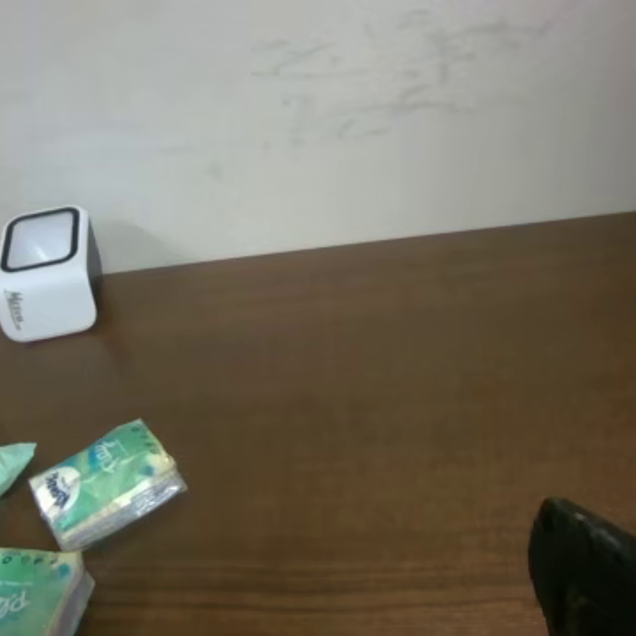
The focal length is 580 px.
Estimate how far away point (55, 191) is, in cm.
62.2
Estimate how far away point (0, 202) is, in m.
0.63
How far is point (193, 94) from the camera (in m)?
0.56
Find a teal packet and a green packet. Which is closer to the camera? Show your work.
Teal packet: at (29, 594), depth: about 26.1 cm
Green packet: at (99, 492), depth: about 31.2 cm
Comparison: 26.1 < 31.2
Answer: teal packet
